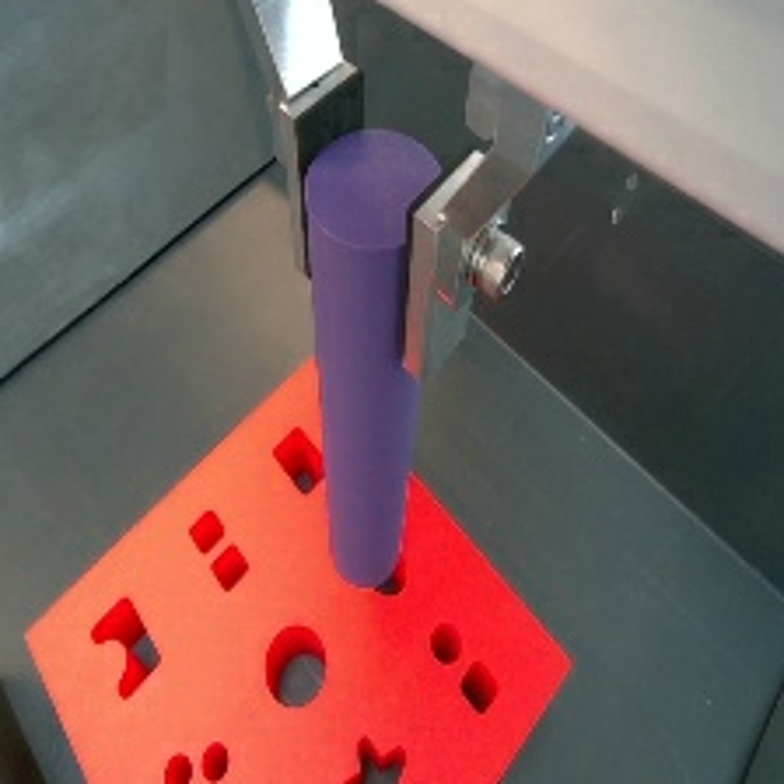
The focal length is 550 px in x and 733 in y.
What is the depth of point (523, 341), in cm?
45.1
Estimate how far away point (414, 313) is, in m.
0.123
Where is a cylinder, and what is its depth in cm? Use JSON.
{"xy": [358, 379], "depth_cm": 14.2}
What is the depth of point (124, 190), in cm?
49.9
